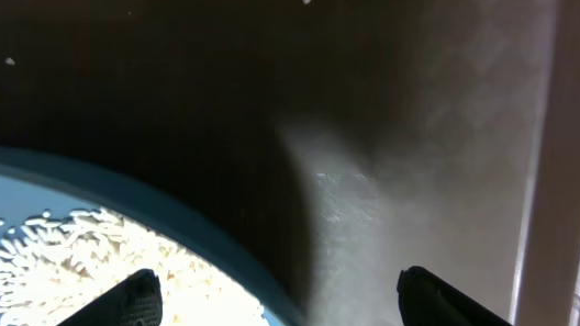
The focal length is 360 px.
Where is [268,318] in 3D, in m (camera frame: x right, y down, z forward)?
(-0.008, 0.056, 0.129)

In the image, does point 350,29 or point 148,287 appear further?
point 350,29

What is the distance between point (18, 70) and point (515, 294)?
0.635ft

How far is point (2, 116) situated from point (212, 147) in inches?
2.58

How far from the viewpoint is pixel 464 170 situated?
0.125 m

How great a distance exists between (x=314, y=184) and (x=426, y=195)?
0.132 ft

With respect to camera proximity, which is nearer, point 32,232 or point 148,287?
point 148,287

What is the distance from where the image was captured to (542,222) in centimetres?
13.4

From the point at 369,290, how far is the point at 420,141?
2.37 inches

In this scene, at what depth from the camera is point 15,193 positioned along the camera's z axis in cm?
10.2

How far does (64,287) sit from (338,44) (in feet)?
0.392

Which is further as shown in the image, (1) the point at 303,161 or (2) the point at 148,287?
(1) the point at 303,161

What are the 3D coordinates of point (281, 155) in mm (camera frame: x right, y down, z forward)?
(-3, -3, 118)

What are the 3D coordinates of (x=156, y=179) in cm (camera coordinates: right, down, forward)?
(-4.4, 0.5, 11.7)

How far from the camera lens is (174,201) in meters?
0.115

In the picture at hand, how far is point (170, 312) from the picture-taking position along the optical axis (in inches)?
4.82

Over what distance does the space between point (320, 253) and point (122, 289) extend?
0.072m

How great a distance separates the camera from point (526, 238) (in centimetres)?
13.6

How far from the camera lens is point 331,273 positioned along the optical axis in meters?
0.134

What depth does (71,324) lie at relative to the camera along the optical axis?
63 millimetres

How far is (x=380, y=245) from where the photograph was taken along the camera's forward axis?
13.2 cm
